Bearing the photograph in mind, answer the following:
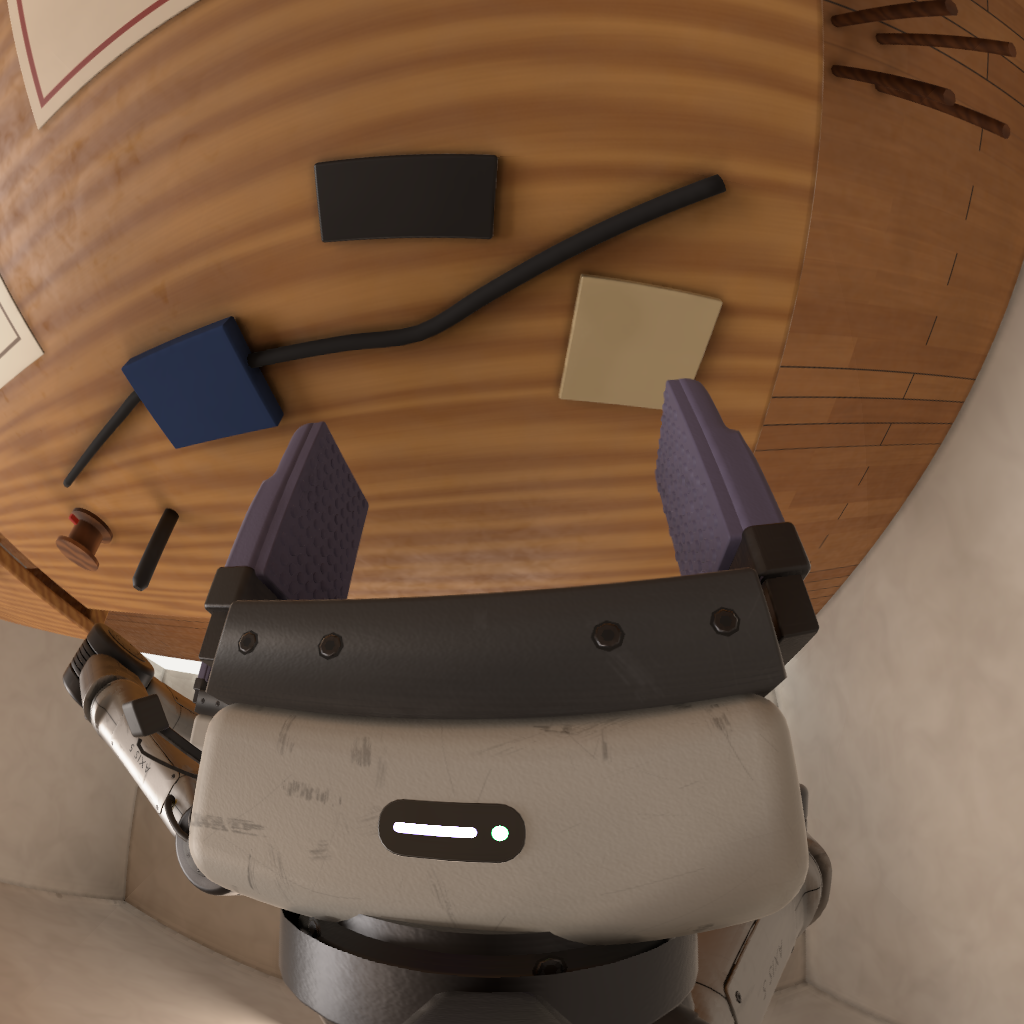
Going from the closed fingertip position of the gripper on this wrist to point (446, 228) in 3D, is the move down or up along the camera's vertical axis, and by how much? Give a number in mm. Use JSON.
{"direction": "up", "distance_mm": 199}

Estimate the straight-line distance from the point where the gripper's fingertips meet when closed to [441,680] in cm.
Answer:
8.1

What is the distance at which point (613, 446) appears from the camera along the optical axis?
19.24 inches

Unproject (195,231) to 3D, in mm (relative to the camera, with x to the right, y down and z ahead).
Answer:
(-279, -247, 275)

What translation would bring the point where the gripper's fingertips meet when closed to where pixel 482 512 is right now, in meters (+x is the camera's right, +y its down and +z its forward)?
(-0.034, 0.019, 0.449)

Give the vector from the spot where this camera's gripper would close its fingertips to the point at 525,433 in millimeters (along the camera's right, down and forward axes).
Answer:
(18, -65, 346)

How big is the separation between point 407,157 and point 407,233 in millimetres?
63

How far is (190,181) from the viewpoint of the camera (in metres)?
0.238

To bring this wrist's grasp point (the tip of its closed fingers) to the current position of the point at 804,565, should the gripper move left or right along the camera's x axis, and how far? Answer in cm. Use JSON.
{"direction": "right", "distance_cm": 5.6}

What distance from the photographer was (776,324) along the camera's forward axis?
0.357m

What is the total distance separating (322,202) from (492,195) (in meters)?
0.132

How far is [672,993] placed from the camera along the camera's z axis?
1.23 inches

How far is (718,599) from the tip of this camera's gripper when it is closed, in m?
0.082

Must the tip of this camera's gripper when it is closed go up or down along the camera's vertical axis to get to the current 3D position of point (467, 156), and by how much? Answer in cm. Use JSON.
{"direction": "up", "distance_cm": 23.6}

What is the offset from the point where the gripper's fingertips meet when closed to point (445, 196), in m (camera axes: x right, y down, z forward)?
(-0.045, -0.216, 0.148)

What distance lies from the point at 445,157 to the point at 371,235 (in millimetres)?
86

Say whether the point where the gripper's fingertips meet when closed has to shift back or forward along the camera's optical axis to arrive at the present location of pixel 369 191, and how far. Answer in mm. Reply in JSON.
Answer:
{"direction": "forward", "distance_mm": 140}

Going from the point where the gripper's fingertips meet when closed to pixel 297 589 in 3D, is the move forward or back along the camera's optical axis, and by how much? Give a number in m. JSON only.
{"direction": "back", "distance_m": 0.030}

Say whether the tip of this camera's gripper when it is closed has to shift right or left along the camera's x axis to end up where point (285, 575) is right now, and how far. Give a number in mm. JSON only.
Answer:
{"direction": "left", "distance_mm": 48}

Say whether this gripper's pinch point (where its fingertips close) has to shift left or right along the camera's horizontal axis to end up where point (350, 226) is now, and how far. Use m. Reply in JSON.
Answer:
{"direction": "left", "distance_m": 0.123}
